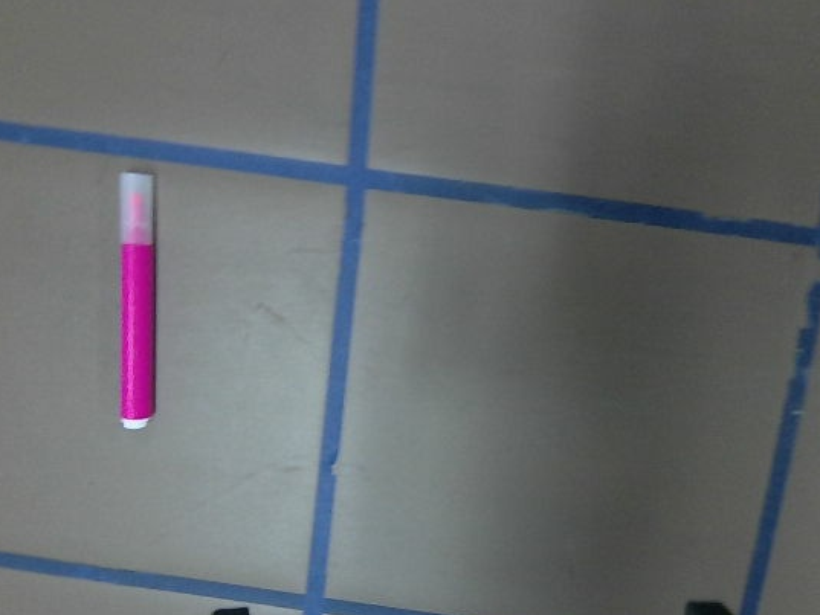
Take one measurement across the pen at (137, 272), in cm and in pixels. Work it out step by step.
Real size ≈ 13.2 cm
Edge pixels: (137, 173), (137, 428)
Size in pixels = 428 − 173 = 255 px
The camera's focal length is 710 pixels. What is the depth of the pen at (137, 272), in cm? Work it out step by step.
Distance from the camera = focal length × real size / size in pixels = 710 × 13.2 / 255 = 36.8 cm
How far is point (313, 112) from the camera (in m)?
0.354
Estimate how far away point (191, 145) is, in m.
0.358
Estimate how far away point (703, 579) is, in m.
0.396
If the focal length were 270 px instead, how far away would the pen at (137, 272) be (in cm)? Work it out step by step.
Distance from the camera = focal length × real size / size in pixels = 270 × 13.2 / 255 = 14.0 cm
